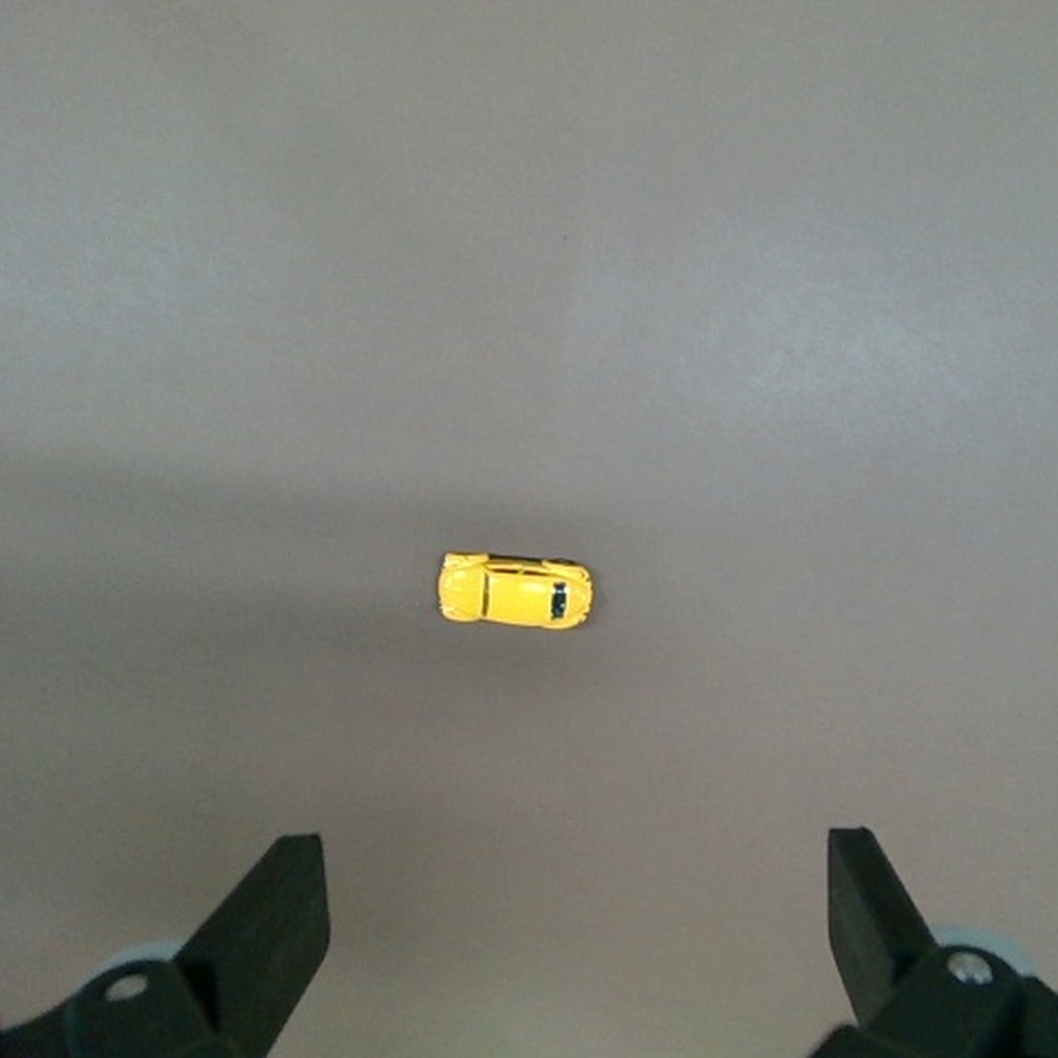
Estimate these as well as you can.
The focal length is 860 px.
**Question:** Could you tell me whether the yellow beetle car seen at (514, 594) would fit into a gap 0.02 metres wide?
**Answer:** No

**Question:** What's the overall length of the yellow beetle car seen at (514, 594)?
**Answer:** Around 10.8 centimetres, longest side.

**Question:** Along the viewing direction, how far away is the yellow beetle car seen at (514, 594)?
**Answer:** About 57.8 centimetres from the camera.

